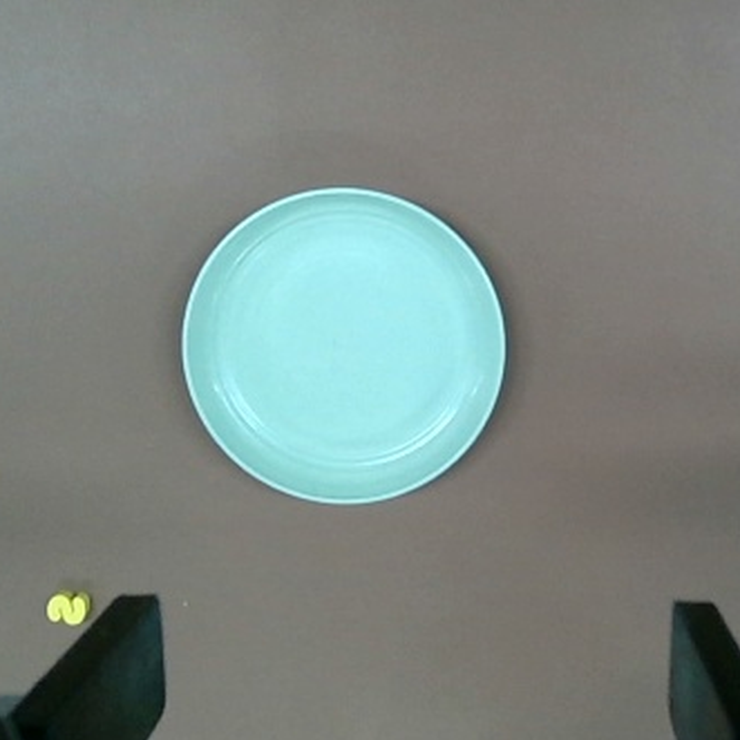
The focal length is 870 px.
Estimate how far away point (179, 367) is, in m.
0.557
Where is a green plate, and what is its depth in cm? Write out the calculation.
Location: (345, 347)
Edge pixels: (182, 346), (506, 346)
Apparent size = 506 - 182 = 324 px
Actual size ≈ 19.9 cm
Depth = focal length × actual size / apparent size = 870 × 19.9 / 324 = 53.4 cm
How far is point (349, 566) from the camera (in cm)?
57.9
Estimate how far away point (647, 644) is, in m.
0.592
